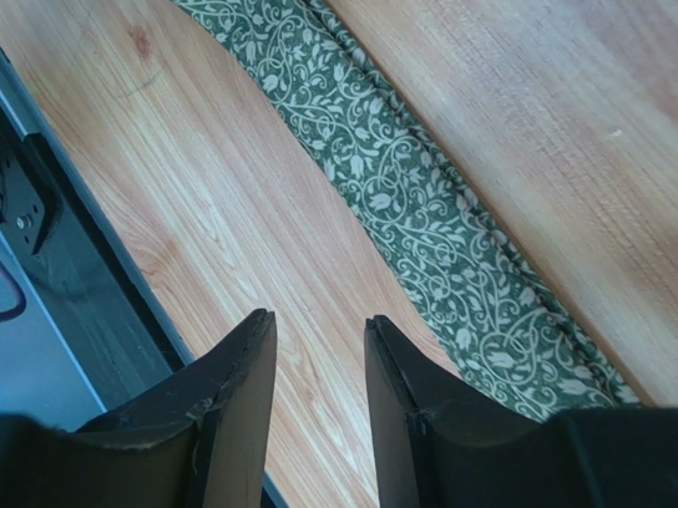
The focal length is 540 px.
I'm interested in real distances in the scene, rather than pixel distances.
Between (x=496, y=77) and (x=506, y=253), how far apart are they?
52 millimetres

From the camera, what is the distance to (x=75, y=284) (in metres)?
0.377

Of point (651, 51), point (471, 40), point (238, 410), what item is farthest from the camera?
point (471, 40)

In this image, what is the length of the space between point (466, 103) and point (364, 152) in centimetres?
3.6

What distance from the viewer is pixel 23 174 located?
35.4cm

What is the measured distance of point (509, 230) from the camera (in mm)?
169

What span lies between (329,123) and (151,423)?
5.21 inches

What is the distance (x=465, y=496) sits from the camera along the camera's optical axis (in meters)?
0.052

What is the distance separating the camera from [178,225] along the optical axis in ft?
0.920

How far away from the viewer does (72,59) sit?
294 millimetres

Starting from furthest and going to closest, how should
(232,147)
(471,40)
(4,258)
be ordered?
(4,258)
(232,147)
(471,40)

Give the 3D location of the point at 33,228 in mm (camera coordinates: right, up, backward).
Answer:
(-219, 18, -374)

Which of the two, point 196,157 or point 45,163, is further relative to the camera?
point 45,163

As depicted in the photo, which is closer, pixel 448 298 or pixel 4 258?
pixel 448 298

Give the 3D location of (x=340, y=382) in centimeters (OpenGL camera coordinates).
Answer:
(0.1, -5.8, -24.0)

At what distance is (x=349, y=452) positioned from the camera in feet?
0.823

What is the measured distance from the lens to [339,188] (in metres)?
0.187

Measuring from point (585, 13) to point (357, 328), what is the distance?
13.6 cm

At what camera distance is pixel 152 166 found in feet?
0.911

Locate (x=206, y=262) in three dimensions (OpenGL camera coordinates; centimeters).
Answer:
(-6.9, -0.4, -27.5)

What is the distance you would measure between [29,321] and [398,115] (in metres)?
0.417

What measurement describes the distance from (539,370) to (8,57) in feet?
1.217
